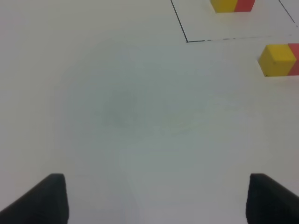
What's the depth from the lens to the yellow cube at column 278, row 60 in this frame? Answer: 444 millimetres
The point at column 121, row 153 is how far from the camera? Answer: 367 millimetres
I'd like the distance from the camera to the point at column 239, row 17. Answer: 565 millimetres
